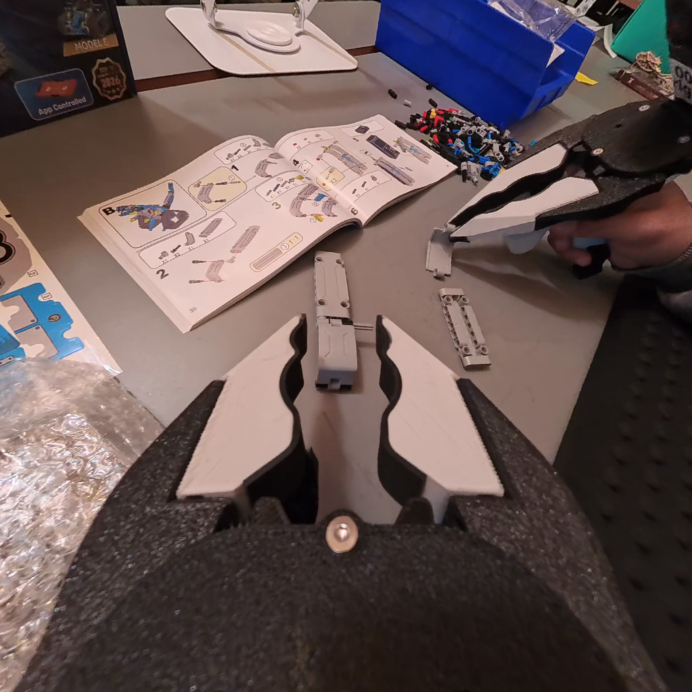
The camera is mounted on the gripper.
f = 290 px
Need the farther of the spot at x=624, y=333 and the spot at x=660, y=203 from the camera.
It's the spot at x=624, y=333.
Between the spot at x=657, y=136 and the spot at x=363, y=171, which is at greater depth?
The spot at x=363, y=171 sits farther back.
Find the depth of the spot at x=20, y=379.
I'd say 12.4 cm.
